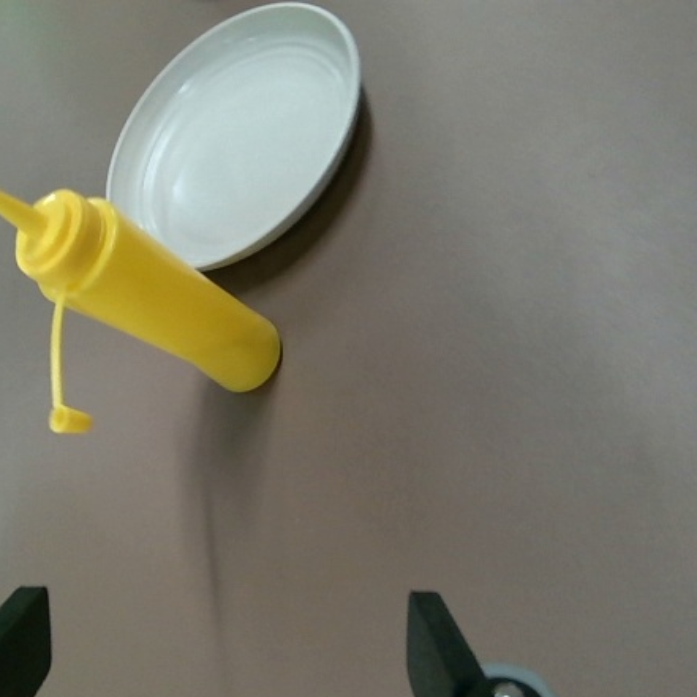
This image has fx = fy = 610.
Looking through the camera, the yellow squeeze bottle is about 9 inches away.
Measured left/right from the fingertips, the yellow squeeze bottle sits 2 inches to the left.
To face the yellow squeeze bottle head-on, the arm should shift in its camera frame up.
